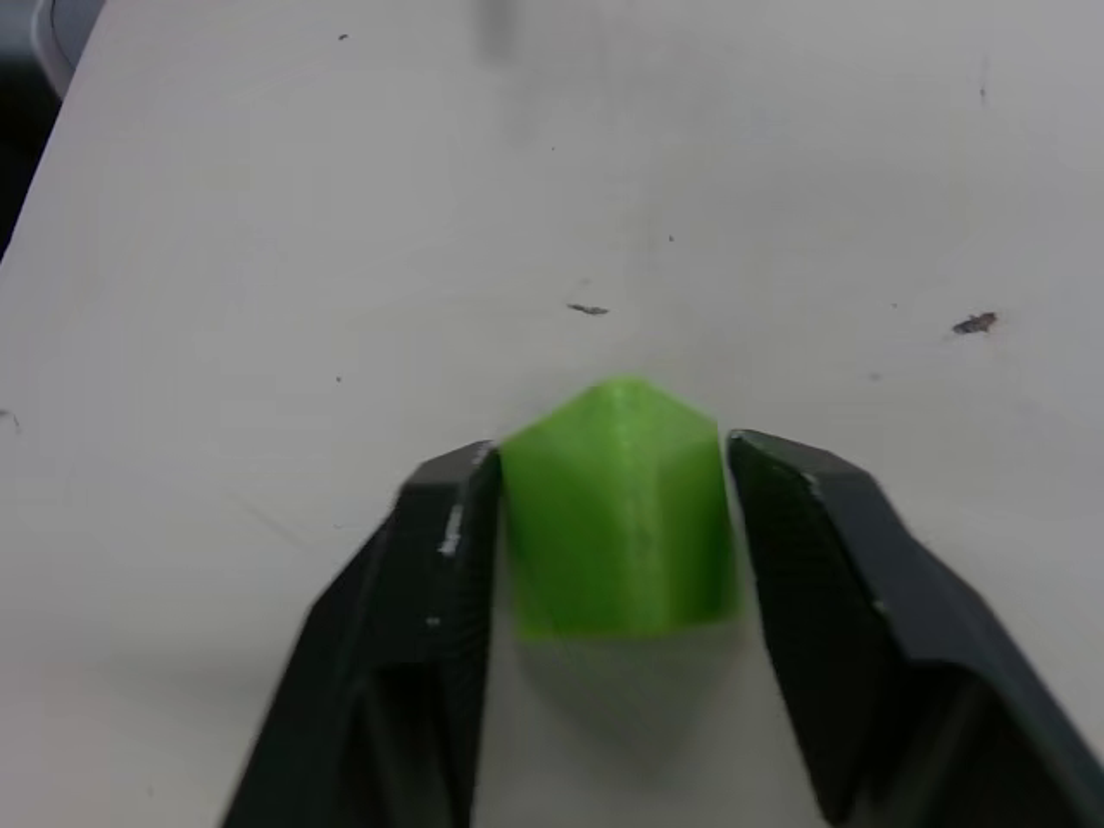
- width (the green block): 3 cm.
